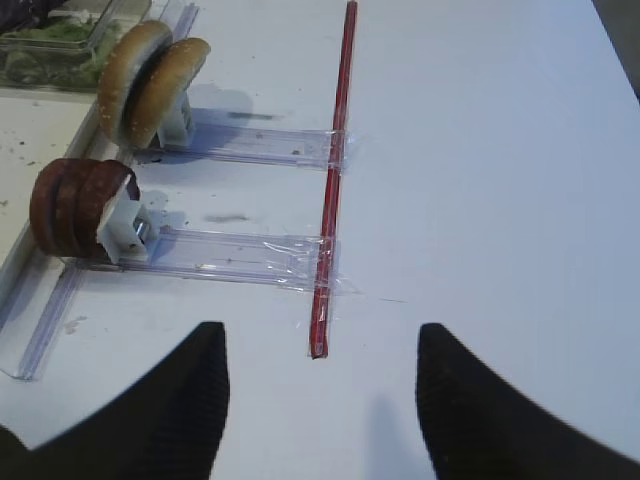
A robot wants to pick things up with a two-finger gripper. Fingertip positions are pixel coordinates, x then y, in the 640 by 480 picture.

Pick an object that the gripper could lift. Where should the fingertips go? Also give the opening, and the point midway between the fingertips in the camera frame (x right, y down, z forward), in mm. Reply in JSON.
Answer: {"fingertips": [[20, 251], [160, 187]], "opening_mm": 90, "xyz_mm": [-145, -5, 312]}

